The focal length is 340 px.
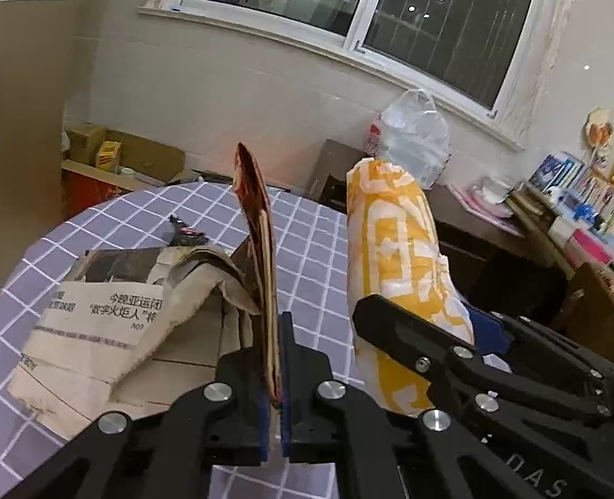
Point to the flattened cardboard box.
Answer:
(261,257)

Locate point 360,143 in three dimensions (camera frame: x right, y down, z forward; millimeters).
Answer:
(205, -391, 1208)

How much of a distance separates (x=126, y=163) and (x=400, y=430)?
1.44 m

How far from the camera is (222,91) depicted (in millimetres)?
1114

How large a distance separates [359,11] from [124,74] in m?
0.94

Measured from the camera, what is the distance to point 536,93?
1.00 metres

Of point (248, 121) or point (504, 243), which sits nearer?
point (504, 243)

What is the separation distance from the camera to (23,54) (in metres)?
0.49

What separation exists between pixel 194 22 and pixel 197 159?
0.55m

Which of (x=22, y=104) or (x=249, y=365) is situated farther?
(x=22, y=104)

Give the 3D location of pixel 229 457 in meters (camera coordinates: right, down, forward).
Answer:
(-0.016, 0.048, 0.066)

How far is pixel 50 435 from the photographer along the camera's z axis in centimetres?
13.7

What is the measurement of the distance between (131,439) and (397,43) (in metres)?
1.37

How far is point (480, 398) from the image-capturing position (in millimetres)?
69

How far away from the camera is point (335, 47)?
107.0 cm

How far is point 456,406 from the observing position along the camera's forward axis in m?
0.08

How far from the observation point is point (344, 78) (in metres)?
1.08

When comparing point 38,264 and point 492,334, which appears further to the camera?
point 38,264

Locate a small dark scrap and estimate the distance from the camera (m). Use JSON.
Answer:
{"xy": [184, 232], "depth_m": 0.325}
